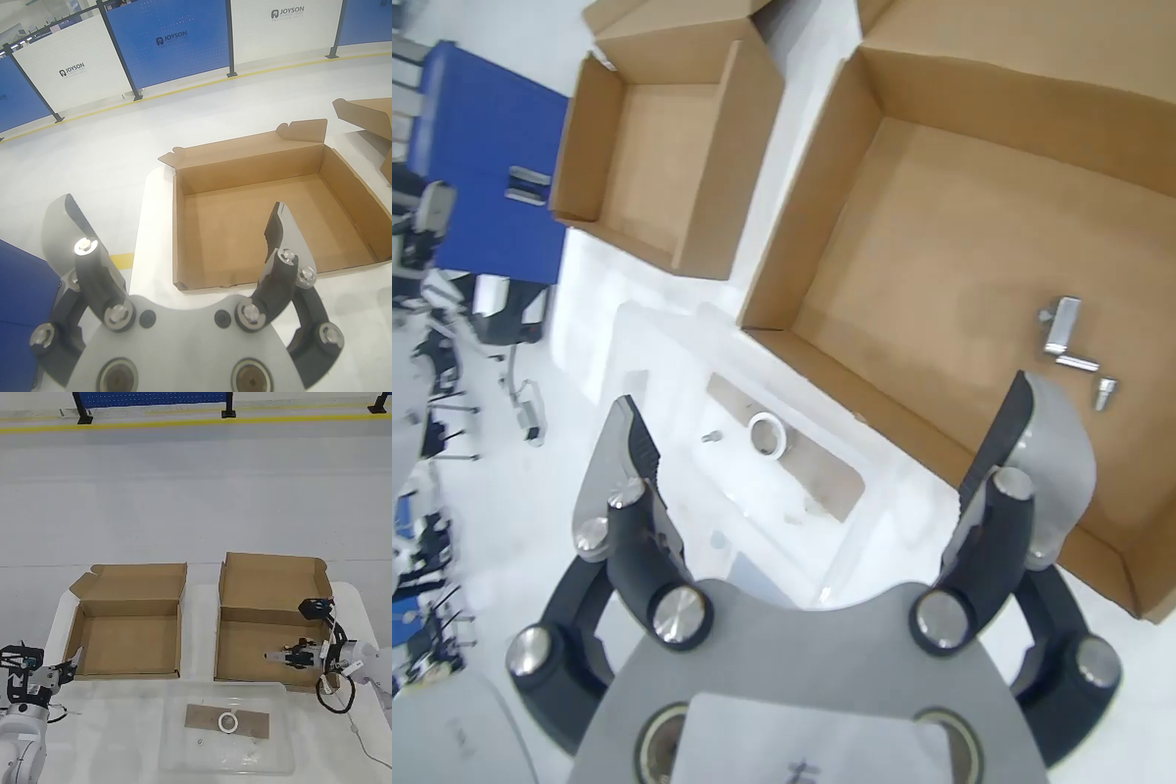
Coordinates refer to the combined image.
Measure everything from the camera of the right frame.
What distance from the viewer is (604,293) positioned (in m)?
0.548

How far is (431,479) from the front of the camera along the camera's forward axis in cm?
399.2

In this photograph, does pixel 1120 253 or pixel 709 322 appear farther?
pixel 709 322

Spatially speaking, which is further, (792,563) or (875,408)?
(792,563)

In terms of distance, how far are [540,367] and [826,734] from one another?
2.911m

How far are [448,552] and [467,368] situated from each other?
2175mm

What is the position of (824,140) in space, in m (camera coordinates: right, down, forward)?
(0.031, -0.182, 0.242)

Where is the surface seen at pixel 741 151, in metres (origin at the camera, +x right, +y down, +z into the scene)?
(-0.039, -0.229, 0.325)

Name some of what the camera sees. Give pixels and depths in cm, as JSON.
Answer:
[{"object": "small bolt", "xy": [712, 437], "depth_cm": 40.9}]

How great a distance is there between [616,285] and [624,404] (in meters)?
0.489

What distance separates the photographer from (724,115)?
0.974 ft

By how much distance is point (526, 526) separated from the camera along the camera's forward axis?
268.1 cm

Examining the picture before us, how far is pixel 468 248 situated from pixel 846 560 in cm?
132.1

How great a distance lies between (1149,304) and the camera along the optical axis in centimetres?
18.6

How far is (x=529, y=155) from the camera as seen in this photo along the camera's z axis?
1.092 m

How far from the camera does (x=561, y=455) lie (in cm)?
233.1

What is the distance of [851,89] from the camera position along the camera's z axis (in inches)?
9.15

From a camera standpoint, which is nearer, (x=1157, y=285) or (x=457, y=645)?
(x=1157, y=285)
